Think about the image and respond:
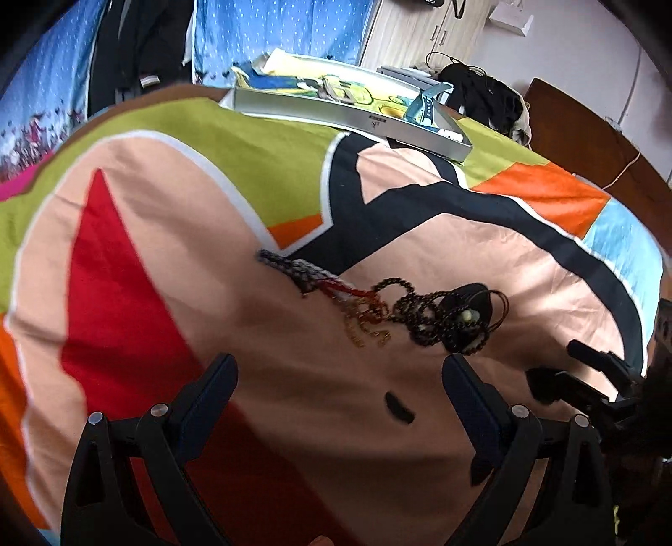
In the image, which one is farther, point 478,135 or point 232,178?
point 478,135

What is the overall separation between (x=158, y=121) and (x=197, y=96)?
9.1cm

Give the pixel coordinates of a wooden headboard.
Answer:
(588, 139)

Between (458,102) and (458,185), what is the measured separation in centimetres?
65.7

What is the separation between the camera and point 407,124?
28.2 cm

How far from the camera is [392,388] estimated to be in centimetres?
16.3

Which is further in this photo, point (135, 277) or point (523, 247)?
point (523, 247)

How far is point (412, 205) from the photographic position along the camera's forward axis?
262 mm

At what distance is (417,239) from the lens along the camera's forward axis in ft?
0.827

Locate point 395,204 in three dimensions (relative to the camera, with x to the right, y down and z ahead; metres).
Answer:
(0.060, -0.081, 0.254)

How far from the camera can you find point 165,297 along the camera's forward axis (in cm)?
15.7

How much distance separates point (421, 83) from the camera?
697mm

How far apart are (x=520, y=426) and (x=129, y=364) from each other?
19.9cm

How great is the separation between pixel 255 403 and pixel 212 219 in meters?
0.150

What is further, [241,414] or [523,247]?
[523,247]

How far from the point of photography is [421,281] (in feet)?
0.817

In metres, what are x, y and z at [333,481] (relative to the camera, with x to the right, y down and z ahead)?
(-0.002, 0.107, 0.108)

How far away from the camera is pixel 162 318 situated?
0.147 metres
